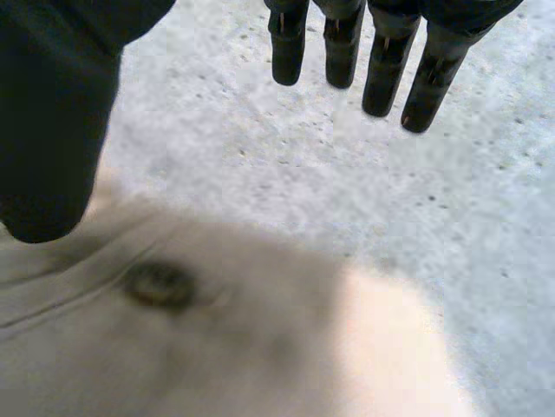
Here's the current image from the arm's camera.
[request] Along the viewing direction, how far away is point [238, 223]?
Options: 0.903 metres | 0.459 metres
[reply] 0.459 metres
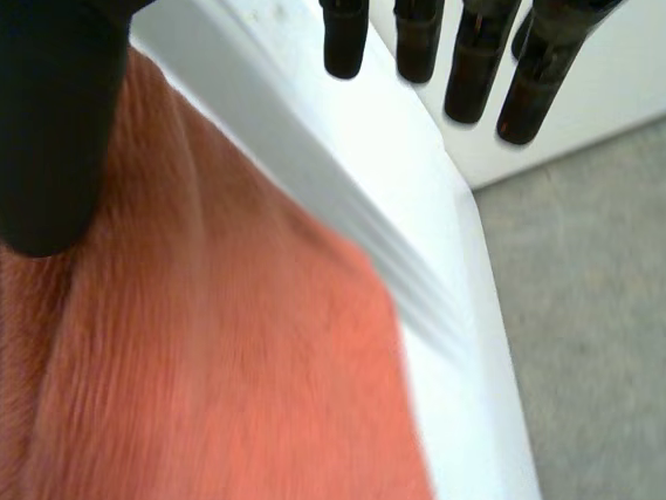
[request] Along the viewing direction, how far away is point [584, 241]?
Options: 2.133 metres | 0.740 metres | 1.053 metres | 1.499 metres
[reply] 0.740 metres
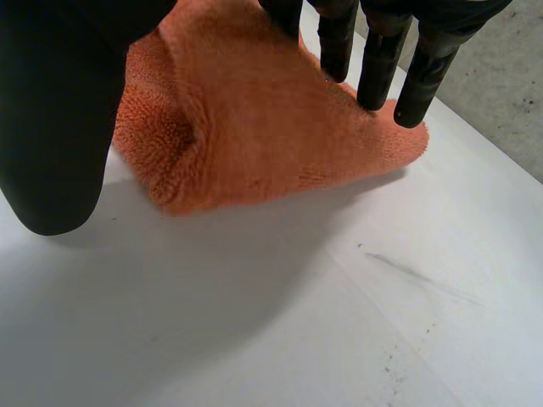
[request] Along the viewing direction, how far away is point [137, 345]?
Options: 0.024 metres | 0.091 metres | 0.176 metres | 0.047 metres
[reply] 0.091 metres
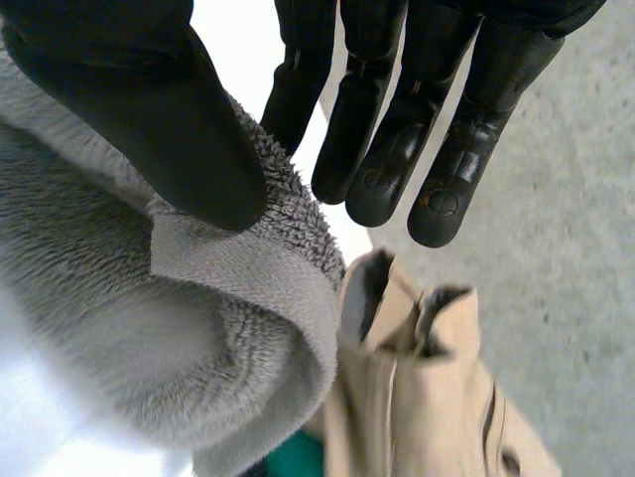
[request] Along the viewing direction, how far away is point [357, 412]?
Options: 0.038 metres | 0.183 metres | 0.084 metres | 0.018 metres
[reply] 0.183 metres
